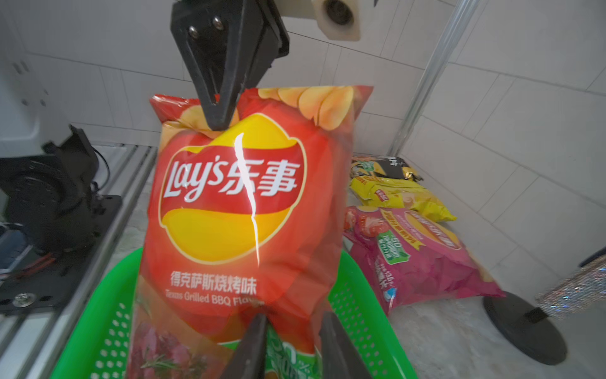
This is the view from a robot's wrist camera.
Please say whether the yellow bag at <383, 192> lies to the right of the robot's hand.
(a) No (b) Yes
(b)
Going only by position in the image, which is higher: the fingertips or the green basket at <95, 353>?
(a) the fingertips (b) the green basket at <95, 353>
(a)
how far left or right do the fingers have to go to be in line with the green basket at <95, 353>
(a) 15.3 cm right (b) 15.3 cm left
(b)
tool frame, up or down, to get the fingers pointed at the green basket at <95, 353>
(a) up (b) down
(b)
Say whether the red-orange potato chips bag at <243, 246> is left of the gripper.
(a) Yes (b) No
(a)
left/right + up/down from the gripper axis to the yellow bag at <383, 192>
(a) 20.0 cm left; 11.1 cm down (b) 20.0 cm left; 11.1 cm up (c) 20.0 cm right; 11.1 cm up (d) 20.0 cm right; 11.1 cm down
(d)
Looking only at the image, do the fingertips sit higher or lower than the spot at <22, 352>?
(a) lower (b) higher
(b)
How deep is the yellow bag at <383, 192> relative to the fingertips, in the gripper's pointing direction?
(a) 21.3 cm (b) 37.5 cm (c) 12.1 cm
(b)
